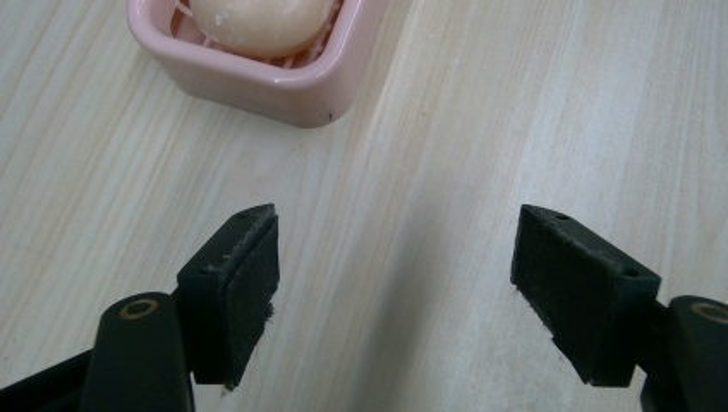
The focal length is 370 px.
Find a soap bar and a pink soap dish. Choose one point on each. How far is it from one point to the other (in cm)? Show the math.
Soap bar: at (263, 30), depth ≈ 12.9 cm
Pink soap dish: at (296, 90), depth ≈ 13.0 cm
Difference in the image plane ≈ 2.3 cm
Depth difference = 13.0 - 12.9 = 0.1 cm
Distance = √(difference in the image plane² + depth difference²) = √(2.3² + 0.1²) = 2.3 cm
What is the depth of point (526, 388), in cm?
13.9
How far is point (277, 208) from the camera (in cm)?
15.3
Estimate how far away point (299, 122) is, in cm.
15.5
